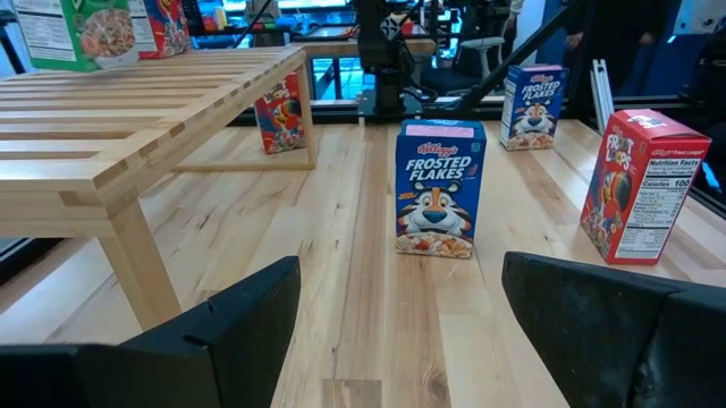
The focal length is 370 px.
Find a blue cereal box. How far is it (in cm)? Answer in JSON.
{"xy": [439, 145], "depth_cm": 31.4}
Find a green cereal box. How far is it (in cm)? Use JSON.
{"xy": [76, 30], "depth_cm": 29.2}
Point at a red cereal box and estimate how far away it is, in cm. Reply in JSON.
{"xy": [278, 111], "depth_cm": 59.8}
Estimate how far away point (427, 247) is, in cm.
36.7
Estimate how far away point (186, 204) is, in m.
0.484
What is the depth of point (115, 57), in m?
0.332
